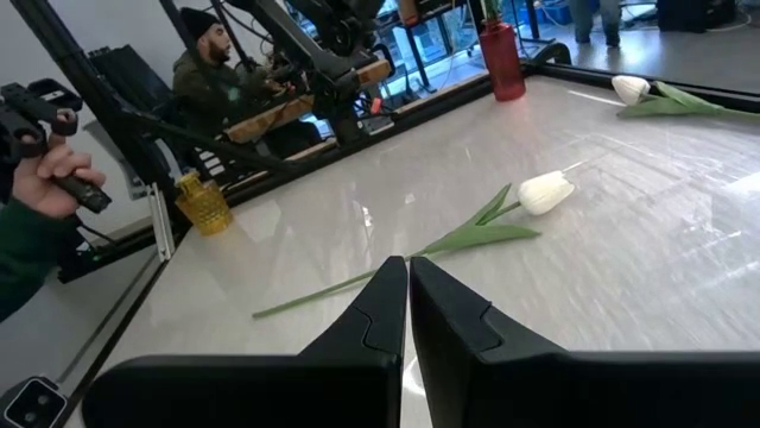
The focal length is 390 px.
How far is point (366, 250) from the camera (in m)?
0.43
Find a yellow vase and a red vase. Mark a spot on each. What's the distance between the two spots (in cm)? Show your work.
Yellow vase: pixel (202, 202), depth: about 63.7 cm
Red vase: pixel (496, 36), depth: about 59.6 cm
Offset across the image: about 54.2 cm
Depth offset = 63.7 - 59.6 = 4.1 cm
Distance = sqrt(offset across the image^2 + depth offset^2) = sqrt(54.2^2 + 4.1^2) = 54.4 cm
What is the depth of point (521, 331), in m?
0.07
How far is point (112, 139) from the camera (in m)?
0.66
